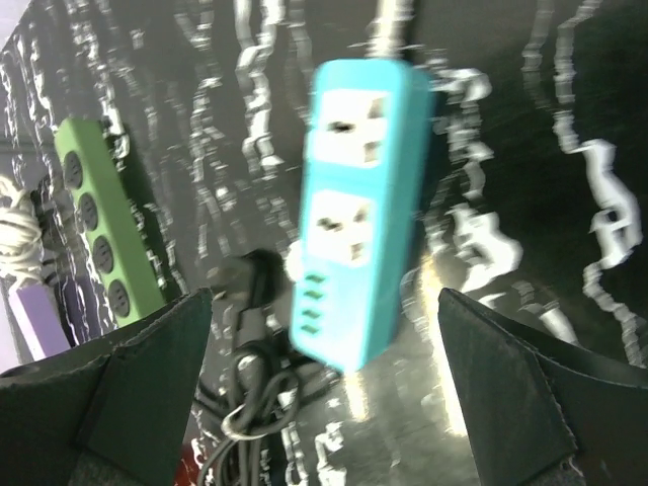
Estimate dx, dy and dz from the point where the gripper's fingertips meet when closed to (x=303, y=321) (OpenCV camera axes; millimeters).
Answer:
(-13, 23, 80)

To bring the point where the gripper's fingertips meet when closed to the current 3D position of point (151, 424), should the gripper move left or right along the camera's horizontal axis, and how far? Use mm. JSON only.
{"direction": "left", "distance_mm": 43}

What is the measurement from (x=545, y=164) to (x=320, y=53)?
0.454 feet

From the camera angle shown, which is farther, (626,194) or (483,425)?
(626,194)

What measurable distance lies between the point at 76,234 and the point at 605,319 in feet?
1.723

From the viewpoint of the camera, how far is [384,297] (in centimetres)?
20.9

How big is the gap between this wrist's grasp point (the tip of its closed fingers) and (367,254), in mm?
53

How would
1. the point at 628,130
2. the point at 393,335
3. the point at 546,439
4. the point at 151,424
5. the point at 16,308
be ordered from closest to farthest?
the point at 546,439
the point at 151,424
the point at 628,130
the point at 393,335
the point at 16,308

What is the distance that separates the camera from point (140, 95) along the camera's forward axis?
0.348 m

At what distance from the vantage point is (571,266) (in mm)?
171

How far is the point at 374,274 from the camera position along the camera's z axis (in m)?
0.196

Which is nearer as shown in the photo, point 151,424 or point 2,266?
point 151,424

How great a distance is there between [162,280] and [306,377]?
0.590 ft

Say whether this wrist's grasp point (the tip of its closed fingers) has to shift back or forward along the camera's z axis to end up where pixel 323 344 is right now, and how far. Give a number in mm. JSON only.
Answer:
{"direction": "forward", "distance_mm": 73}

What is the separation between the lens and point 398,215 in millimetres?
196

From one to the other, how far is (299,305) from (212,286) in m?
0.088

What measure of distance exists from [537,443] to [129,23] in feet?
1.349

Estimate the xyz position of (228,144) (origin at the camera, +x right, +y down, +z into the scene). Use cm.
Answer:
(-7.3, -7.5, 28.9)

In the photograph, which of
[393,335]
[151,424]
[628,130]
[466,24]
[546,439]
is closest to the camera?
[546,439]

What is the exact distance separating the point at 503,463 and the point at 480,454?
16mm

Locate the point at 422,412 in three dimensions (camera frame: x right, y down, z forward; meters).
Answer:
(0.055, 0.095, 0.228)

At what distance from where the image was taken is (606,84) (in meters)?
0.154

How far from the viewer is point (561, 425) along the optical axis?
2.82 inches

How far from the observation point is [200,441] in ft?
1.249

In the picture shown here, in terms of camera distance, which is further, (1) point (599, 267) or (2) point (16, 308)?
(2) point (16, 308)

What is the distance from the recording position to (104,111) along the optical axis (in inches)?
15.30

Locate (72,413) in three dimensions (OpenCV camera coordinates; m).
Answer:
(-0.045, 0.029, 0.069)
